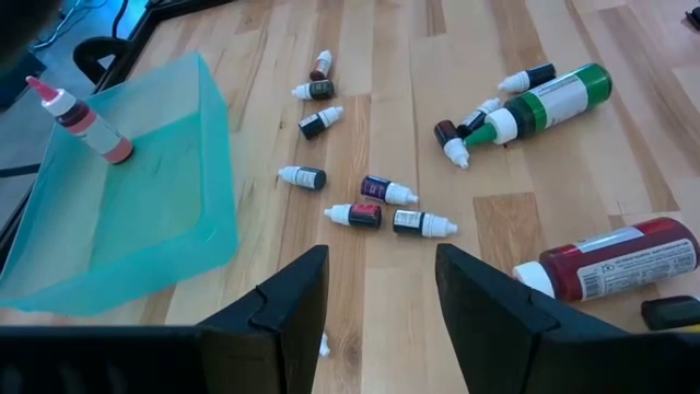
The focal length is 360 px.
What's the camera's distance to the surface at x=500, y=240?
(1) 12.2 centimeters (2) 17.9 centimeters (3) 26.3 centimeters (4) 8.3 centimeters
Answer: (3) 26.3 centimeters
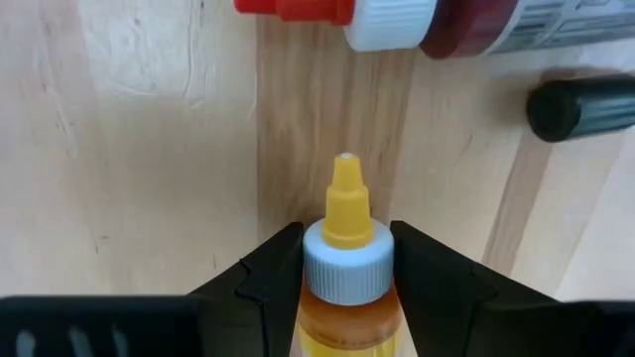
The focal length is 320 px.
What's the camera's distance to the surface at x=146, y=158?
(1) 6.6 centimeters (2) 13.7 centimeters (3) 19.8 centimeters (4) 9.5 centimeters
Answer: (4) 9.5 centimeters
